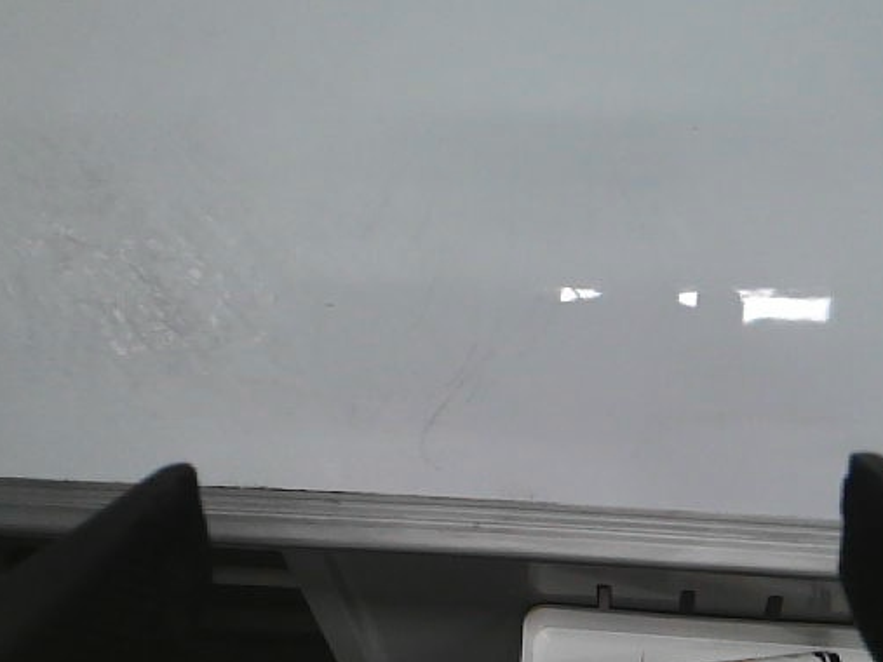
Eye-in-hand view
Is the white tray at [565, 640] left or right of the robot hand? right
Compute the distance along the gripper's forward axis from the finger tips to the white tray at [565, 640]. 230 mm
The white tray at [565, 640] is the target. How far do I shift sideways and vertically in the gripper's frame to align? 22 mm right; 236 mm down
